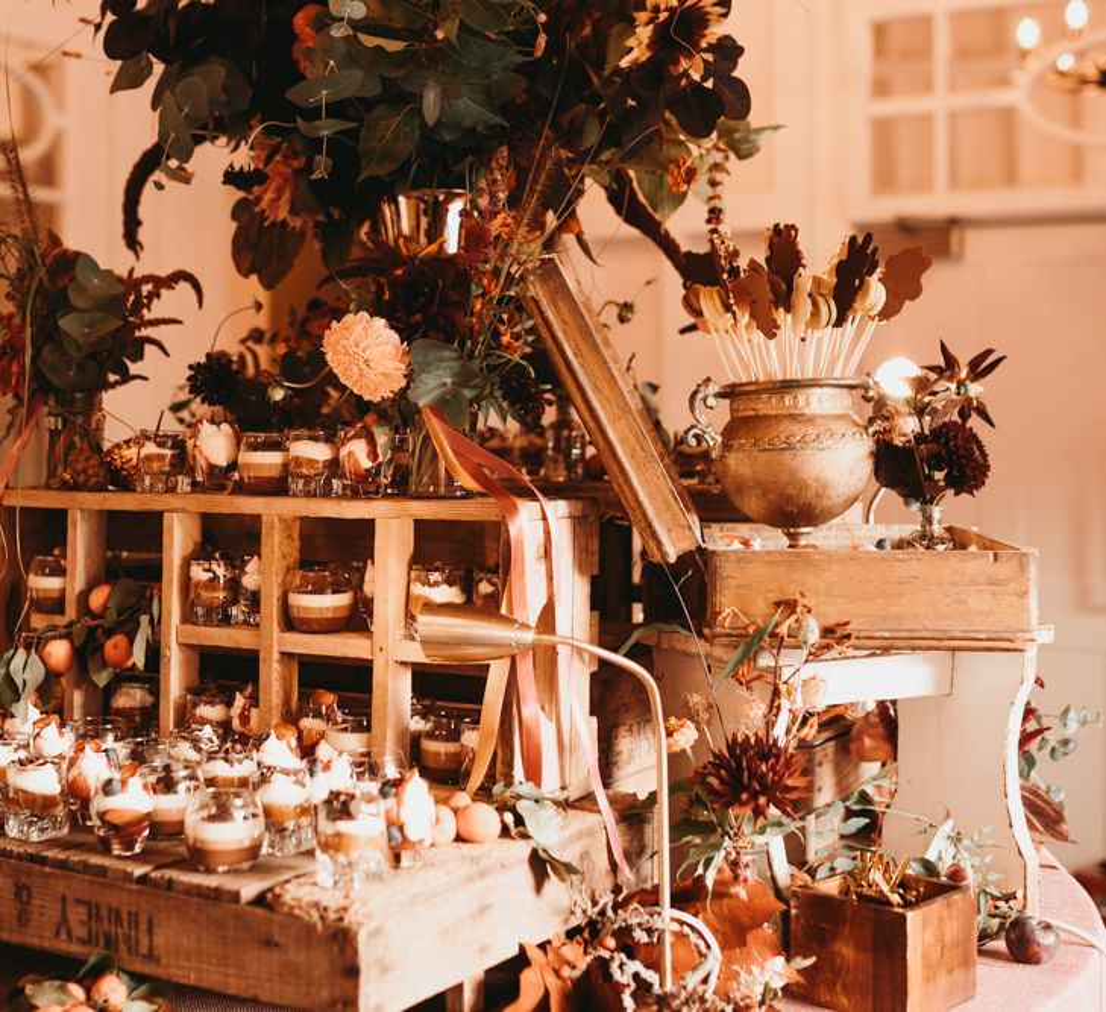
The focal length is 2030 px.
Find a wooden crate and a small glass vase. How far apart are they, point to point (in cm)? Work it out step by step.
Wooden crate: pixel (882, 587), depth ~ 177.9 cm
Small glass vase: pixel (76, 442), depth ~ 207.6 cm
Difference in the image plane ~ 78.9 cm
Depth difference = 207.6 - 177.9 = 29.7 cm
Straight-line distance = sqrt(difference in the image plane**2 + depth difference**2) = sqrt(78.9**2 + 29.7**2) = 84.3 cm
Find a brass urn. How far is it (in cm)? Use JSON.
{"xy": [788, 449], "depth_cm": 181.5}
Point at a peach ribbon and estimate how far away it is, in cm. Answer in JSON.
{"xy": [522, 609], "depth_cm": 177.5}
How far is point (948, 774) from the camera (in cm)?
186.4
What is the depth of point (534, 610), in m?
1.80
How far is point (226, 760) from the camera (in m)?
1.74
